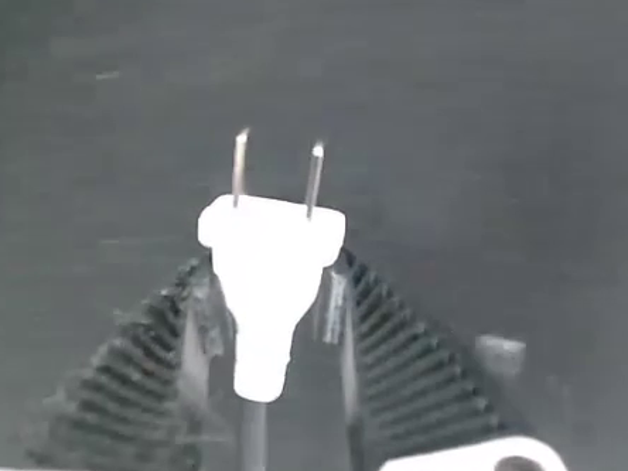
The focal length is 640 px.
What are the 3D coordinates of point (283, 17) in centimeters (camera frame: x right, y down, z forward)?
(-0.7, -5.0, 14.4)

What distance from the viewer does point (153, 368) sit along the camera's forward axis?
0.310ft

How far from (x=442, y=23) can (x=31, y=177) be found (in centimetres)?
10.2

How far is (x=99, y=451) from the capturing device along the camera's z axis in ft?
0.273

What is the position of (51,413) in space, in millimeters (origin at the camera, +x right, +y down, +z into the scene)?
(-35, 23, 87)

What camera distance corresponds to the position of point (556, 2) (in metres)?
0.157

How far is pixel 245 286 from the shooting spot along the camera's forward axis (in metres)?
0.116

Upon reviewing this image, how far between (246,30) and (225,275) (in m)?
0.059

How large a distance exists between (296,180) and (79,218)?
0.052m

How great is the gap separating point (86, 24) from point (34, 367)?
83mm

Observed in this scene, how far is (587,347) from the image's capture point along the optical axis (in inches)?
7.87

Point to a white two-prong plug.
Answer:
[272,238]

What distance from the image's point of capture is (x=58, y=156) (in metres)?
0.143

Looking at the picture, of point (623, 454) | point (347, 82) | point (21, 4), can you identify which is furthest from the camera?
point (623, 454)

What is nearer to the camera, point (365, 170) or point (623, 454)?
point (365, 170)

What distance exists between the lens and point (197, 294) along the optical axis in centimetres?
11.3

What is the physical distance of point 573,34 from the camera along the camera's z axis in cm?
16.2

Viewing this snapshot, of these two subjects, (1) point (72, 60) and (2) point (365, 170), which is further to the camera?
(2) point (365, 170)
